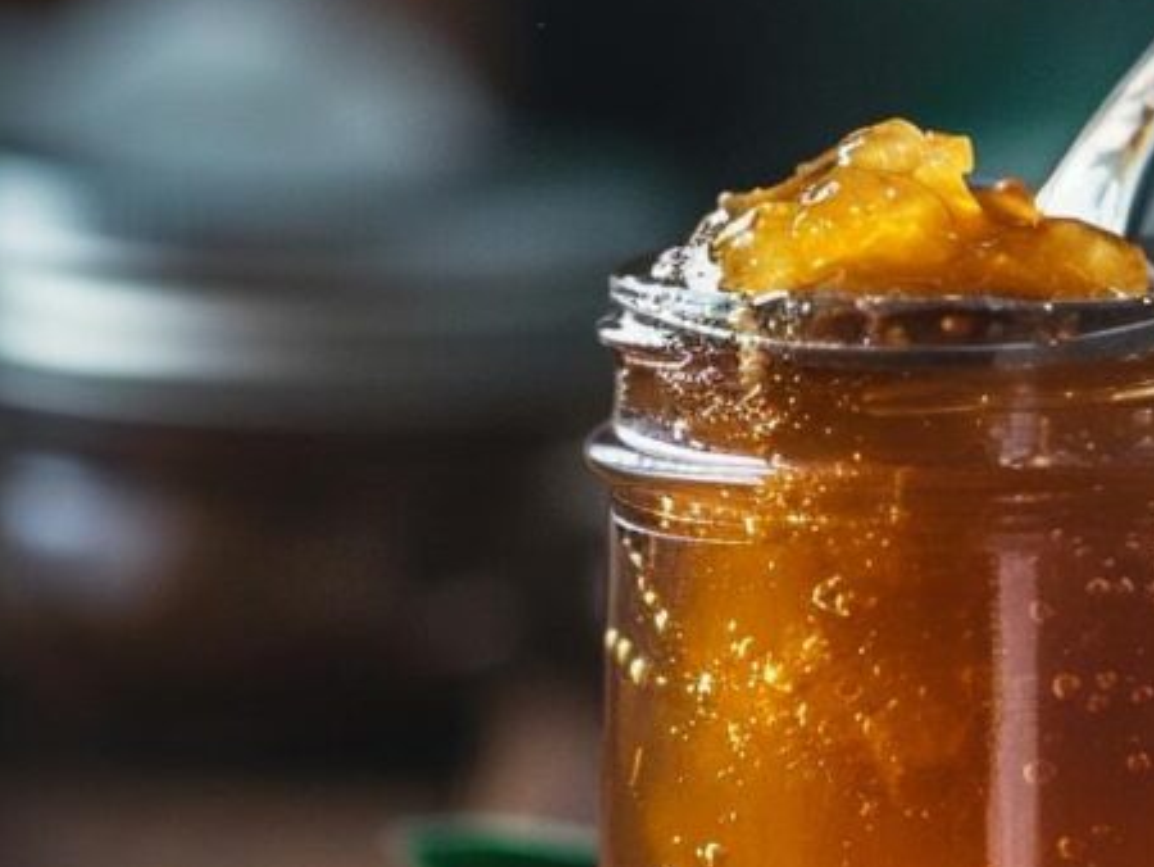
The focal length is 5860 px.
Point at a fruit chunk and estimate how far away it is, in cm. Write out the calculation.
Position in the image: (911, 227)
Opposite edges: (716, 211), (1142, 255)
Span in pixels = √((1142 - 716)² + (255 - 211)²) = 428 px
Physical span ≈ 4.0 cm
Depth = focal length · physical span / span in pixels = 5860 · 4.0 / 428 = 54.8 cm
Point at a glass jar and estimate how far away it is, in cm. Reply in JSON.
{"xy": [962, 711], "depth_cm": 53.6}
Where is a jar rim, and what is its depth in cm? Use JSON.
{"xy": [988, 321], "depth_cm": 53.7}
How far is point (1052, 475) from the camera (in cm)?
53.7
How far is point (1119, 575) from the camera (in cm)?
53.9
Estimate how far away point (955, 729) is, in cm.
53.6
